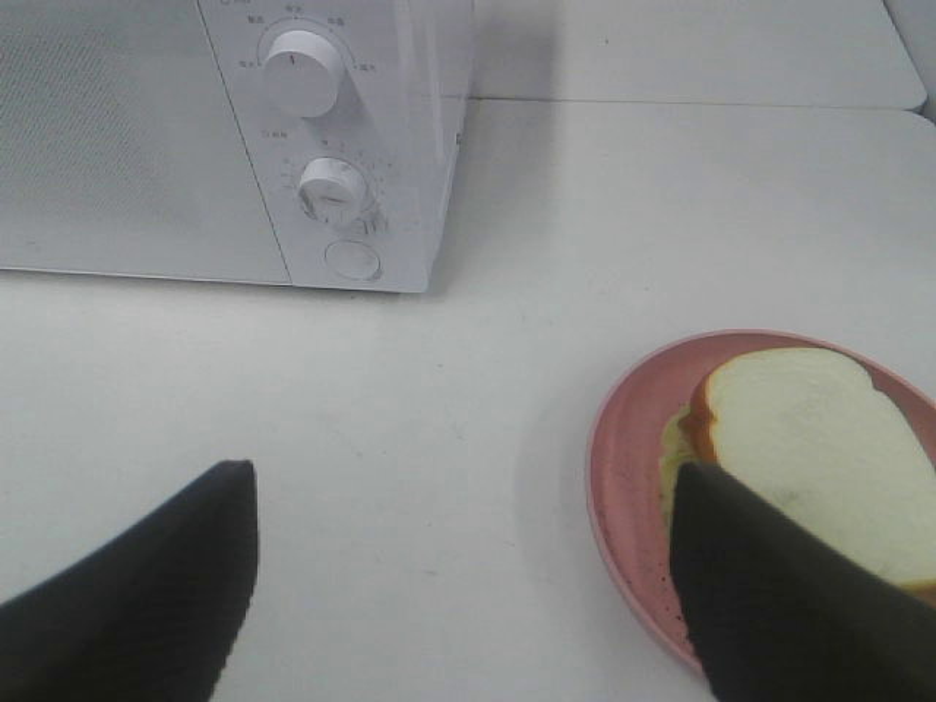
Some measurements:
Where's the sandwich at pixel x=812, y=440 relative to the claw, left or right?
right

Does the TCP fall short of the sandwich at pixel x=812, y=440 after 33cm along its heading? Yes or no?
No

